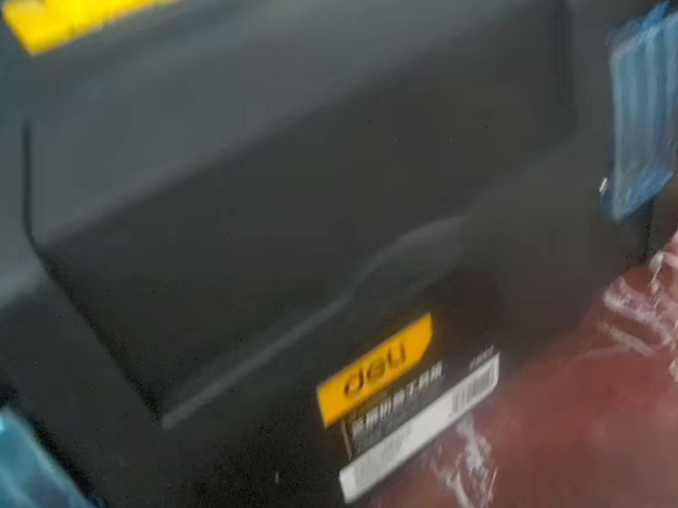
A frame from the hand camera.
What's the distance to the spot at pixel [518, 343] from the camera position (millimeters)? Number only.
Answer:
262
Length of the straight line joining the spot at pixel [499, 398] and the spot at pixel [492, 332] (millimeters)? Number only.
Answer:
46
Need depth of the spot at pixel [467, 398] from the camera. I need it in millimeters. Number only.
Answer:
256
